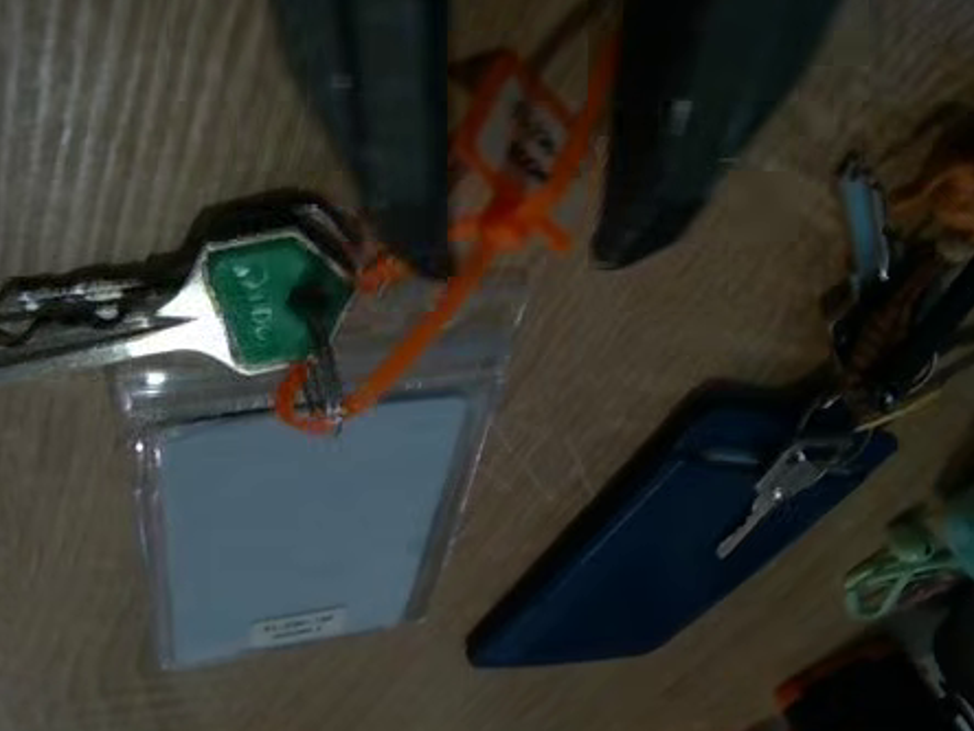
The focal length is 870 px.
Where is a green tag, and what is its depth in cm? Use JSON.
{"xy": [255, 279], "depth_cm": 12.7}
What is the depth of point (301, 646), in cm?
24.0
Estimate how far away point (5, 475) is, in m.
0.15
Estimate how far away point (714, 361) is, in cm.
18.4
